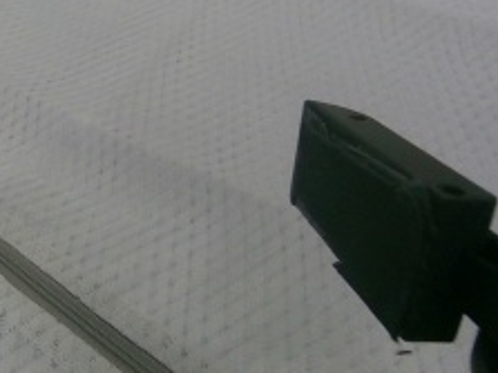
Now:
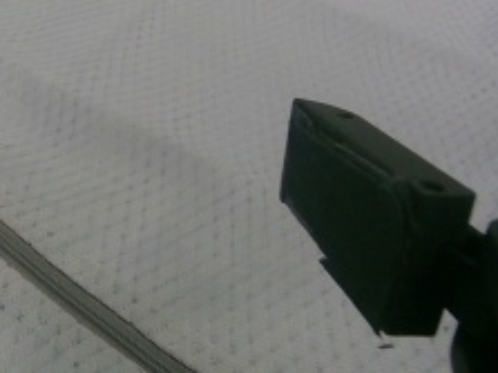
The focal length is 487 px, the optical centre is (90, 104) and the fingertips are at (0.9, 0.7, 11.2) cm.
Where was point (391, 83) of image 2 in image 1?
[464, 81]
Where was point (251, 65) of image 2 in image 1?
[299, 79]
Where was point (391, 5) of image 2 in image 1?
out of view
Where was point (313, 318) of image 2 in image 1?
[357, 354]
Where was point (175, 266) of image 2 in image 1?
[224, 313]
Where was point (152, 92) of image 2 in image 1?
[194, 121]
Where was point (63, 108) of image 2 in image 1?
[104, 149]
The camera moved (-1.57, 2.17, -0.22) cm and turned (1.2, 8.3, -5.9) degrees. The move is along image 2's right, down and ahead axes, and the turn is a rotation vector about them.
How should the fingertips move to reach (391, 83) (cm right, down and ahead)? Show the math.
Same point in image 1: (464, 81)
Lens distortion: small
Without the rotation = (464, 81) rotated by (-1.2, -8.3, 5.9) degrees = (362, 124)
Parallax in y = 124 - 83 = 41 px
Pixels from centre = 124 - 104 = 20 px
Depth = (focal length · move down - pixels from centre · move ahead) / parallax = (487 · 2.17 - 20 · (-0.22)) / 41 = (1056.79 - (-4.4)) / 41 = 1061.19 / 41 = 25.9 cm
Right of the camera ≈ 16.2 cm
Down from the camera ≈ -1.1 cm
From the fingertips = (right, down, depth) - fingertips = (16.2, -1.1, 25.9) - (0.9, 0.7, 11.2) = (15.3, -1.8, 14.7) cm
Would the fingertips close on that exact spot? no
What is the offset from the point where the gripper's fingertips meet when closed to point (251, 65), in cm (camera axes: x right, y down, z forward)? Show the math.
Same point in image 1: (299, 79)
Lens distortion: small
Without the rotation = (299, 79) rotated by (-1.2, -8.3, 5.9) degrees = (221, 107)
Parallax in y = 107 - 65 = 42 px
Pixels from centre = 107 - 104 = 3 px
Depth = (focal length · move down - pixels from centre · move ahead) / parallax = (487 · 2.17 - 3 · (-0.22)) / 42 = (1056.79 - (-0.66)) / 42 = 1057.45 / 42 = 25.2 cm
Right of the camera = (x - centre x) · depth / focal length = (251 - 90) · 25.2 / 487 = 8.3 cm
Down from the camera = (y - centre y) · depth / focal length = (65 - 104) · 25.2 / 487 = -2.0 cm
From the fingertips = (right, down, depth) - fingertips = (8.3, -2.0, 25.2) - (0.9, 0.7, 11.2) = (7.4, -2.7, 14.0) cm
Would the fingertips close on that exact spot? no
